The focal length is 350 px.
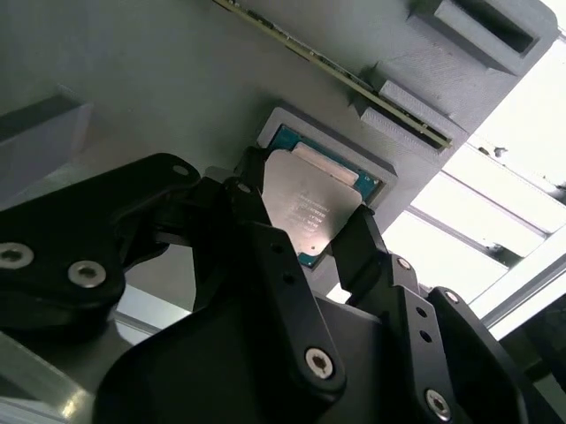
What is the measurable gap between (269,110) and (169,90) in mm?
41

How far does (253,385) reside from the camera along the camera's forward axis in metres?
0.06

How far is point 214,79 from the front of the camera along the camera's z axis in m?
0.14

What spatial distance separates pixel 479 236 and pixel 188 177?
14.7 cm

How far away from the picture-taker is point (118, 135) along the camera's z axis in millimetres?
152

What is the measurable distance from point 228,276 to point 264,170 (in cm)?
5.8

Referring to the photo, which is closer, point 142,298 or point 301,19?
point 301,19

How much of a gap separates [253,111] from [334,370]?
0.11 meters

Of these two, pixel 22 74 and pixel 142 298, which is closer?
pixel 22 74

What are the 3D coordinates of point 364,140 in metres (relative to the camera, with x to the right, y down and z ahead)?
(0.034, -0.029, 0.145)

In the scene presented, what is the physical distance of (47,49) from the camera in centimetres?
13.6

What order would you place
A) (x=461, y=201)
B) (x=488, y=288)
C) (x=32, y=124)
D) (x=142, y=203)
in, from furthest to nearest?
(x=488, y=288)
(x=461, y=201)
(x=32, y=124)
(x=142, y=203)

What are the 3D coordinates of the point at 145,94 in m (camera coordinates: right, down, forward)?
(-0.056, -0.048, 0.142)

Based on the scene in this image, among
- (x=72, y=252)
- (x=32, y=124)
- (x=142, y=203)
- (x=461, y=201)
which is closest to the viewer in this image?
(x=72, y=252)

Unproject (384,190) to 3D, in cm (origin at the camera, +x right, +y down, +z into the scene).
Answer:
(4.2, -0.8, 14.4)

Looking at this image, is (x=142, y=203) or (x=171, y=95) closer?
(x=142, y=203)

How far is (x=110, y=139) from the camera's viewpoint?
0.504ft

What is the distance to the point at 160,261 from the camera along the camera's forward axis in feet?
0.62

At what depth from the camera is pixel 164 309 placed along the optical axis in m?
0.21

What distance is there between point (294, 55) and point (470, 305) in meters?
0.17

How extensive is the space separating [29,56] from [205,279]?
0.12 metres

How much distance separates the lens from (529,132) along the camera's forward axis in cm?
14.6

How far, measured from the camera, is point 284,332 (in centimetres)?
6.4
